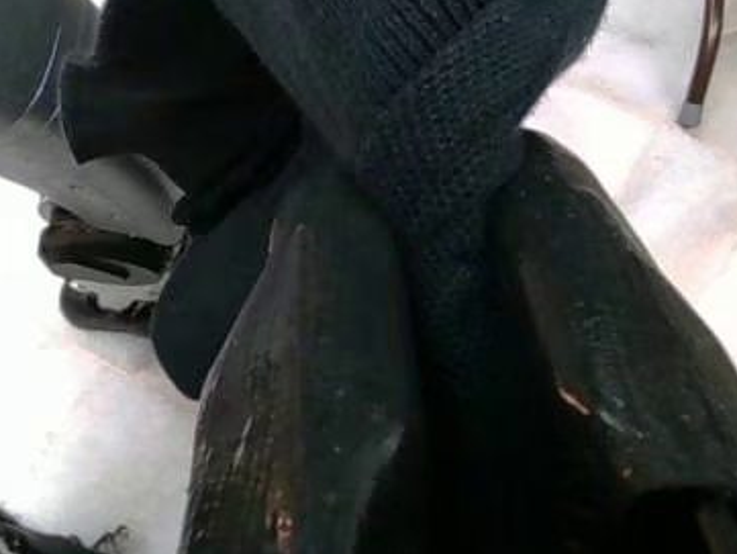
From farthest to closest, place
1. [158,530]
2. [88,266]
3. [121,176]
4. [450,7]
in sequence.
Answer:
[158,530] → [88,266] → [121,176] → [450,7]

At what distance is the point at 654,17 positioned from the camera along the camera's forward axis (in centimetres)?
100.6

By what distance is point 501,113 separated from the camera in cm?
7.0

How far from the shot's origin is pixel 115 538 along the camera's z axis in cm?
74.5

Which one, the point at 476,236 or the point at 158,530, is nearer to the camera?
the point at 476,236

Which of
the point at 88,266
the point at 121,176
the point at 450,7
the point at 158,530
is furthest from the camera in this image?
the point at 158,530

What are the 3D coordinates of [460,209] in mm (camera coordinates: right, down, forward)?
(8, -6, 70)

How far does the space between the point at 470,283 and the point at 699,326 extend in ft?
0.060

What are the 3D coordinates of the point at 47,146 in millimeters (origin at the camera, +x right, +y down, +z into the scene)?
(-122, -50, 306)

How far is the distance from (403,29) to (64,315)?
31.35 inches

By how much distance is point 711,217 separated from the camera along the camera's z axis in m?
0.928

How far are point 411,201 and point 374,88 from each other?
0.010 metres

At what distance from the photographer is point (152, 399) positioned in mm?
791

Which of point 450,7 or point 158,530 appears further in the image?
point 158,530

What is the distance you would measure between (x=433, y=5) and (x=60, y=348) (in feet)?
2.622

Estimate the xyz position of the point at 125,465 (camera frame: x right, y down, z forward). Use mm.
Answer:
(-228, 175, 769)

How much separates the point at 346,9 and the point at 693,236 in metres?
0.924

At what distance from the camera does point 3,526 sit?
0.706 metres

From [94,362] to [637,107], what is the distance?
0.675 meters

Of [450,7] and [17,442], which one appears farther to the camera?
[17,442]

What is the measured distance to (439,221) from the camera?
70 millimetres

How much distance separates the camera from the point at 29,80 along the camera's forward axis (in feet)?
0.899

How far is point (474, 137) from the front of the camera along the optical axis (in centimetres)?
7.0
